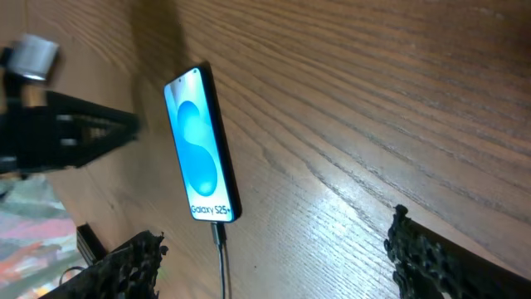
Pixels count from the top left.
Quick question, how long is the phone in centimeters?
That's around 15.3cm.
